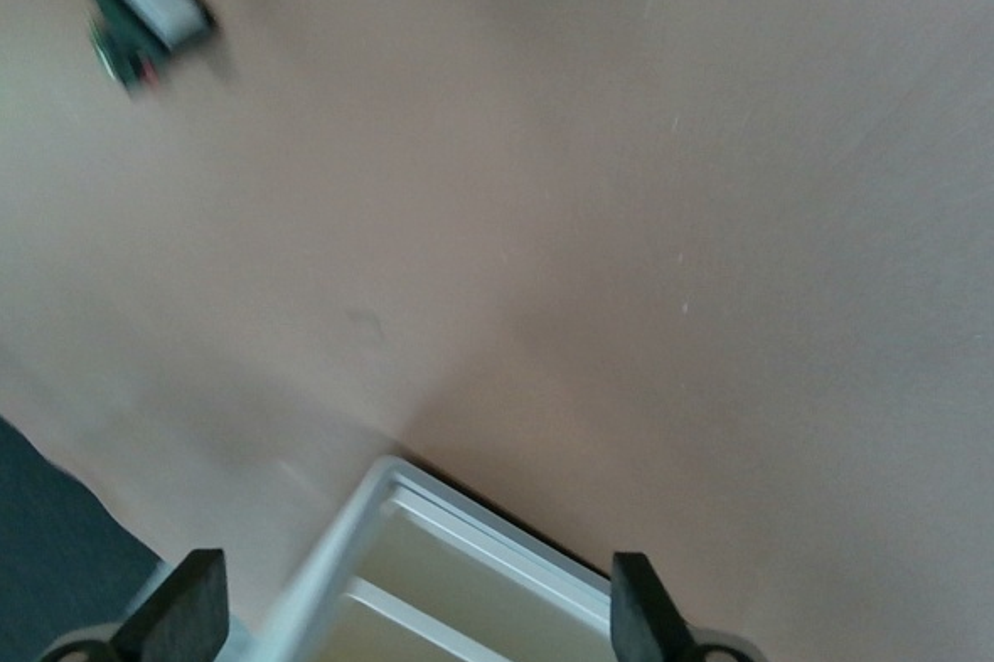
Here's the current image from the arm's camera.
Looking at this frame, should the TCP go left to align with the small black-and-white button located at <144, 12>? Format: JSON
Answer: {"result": true}
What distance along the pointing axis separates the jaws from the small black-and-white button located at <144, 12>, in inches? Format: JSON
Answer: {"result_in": 4.4}
